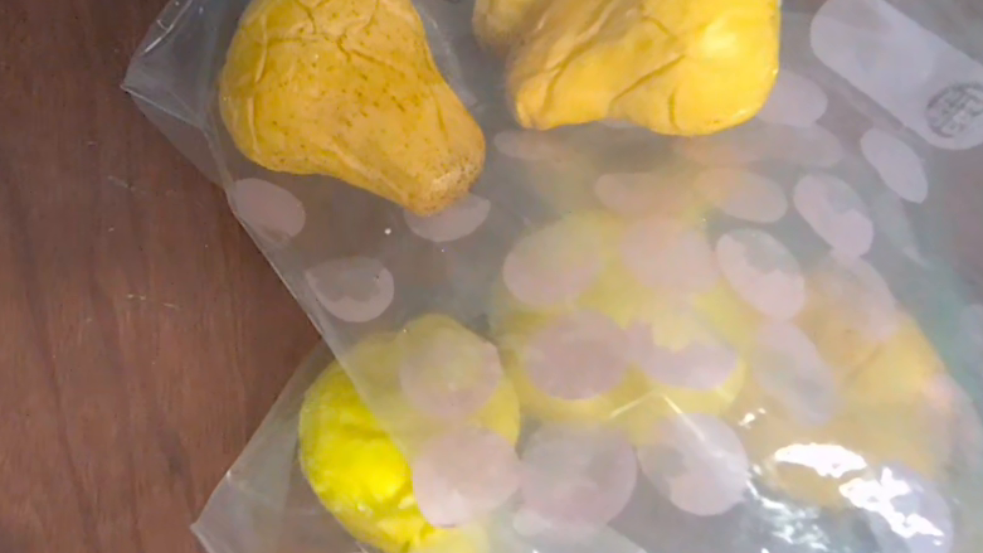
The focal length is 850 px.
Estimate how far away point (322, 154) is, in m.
0.25
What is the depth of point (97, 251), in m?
0.27
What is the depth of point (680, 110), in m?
0.25
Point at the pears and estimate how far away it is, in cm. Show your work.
Pixel: (345, 72)
Endpoints: (238, 148), (429, 48)
Span in the image = √((429 − 238)² + (148 − 48)²) = 216 px
Physical span ≈ 6.2 cm
Depth = focal length × physical span / span in the image = 850 × 6.2 / 216 = 24.4 cm
